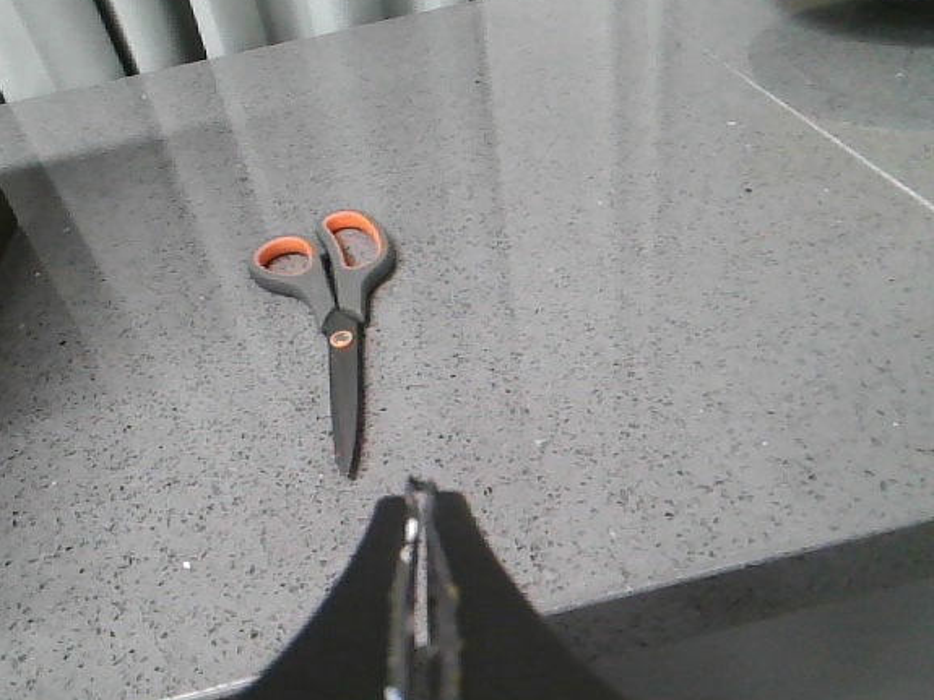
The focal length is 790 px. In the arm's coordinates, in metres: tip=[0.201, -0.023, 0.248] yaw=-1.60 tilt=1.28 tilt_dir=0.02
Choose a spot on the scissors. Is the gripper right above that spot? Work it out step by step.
Scissors: at (335, 311)
Spot straight below the gripper: below the picture
Gap right in the picture ≈ -0.063 m
Gap up in the picture ≈ 0.247 m
Picture right, in the arm's axes = (cos(yaw), sin(yaw)) = (cos(-1.60), sin(-1.60)) = (-0.029, -1.000)
Picture up, in the arm's axes = (-sin(yaw), cos(yaw)) = (1.000, -0.029)
Move = gap right × picture right + gap up × picture up = -0.063 × (-0.029, -1.000) + 0.247 × (1.000, -0.029) = (0.249, 0.056) m
Target = tip + move = (0.201, -0.023) + (0.249, 0.056) = (0.450, 0.033) m
Length of the move = √(0.249² + 0.056²) = 0.255 m
Lined up (within 0.02 m)? 0.255 ≥ 0.02, so no
